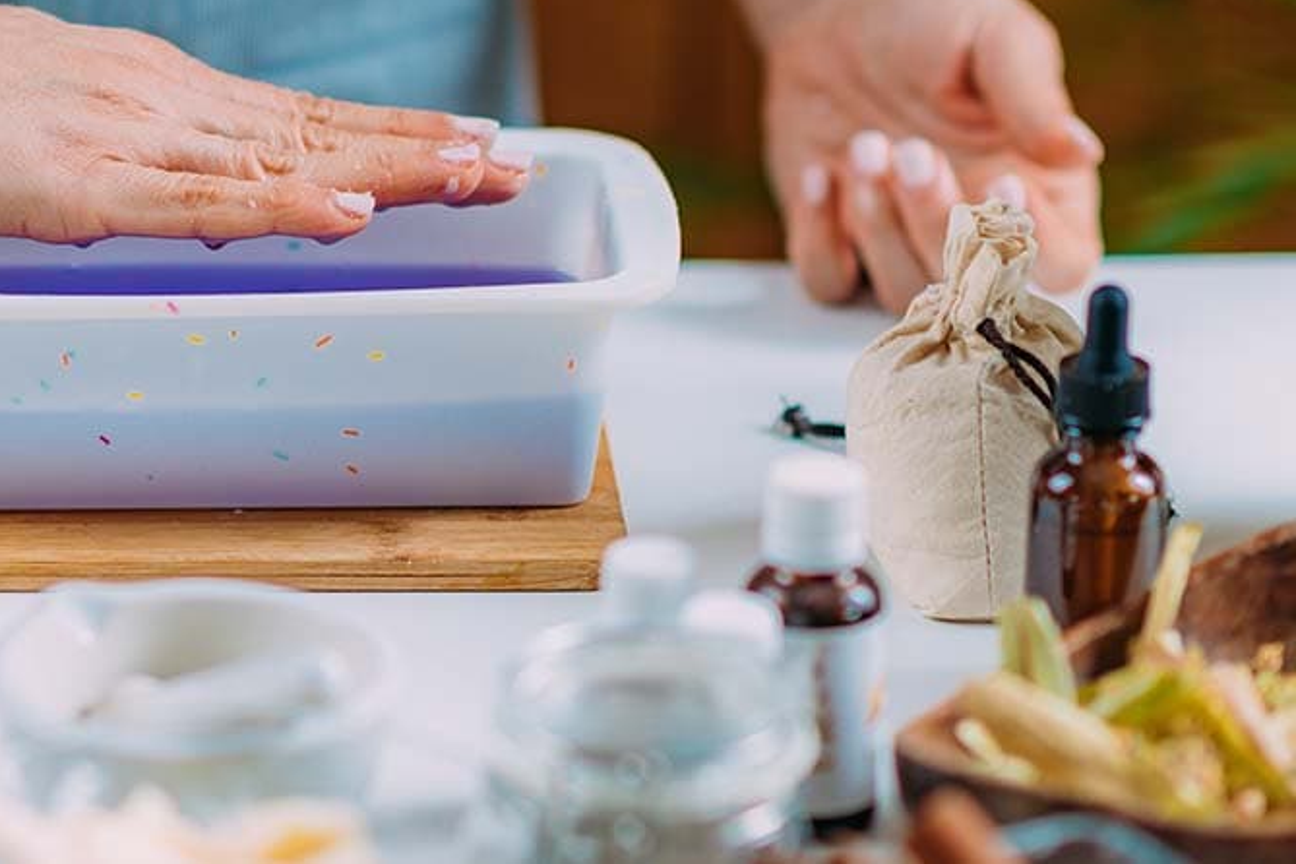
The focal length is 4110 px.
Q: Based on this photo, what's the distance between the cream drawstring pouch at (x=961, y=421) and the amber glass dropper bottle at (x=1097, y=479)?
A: 5 centimeters
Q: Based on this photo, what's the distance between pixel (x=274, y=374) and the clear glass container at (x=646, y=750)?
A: 22 centimeters
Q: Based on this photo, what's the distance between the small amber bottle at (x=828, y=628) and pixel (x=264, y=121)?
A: 26 centimeters
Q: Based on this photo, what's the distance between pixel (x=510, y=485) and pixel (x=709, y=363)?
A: 15 centimeters
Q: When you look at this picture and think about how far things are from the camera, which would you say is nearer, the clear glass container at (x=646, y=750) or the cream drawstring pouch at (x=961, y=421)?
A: The clear glass container
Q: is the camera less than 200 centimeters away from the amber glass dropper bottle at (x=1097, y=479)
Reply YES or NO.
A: YES
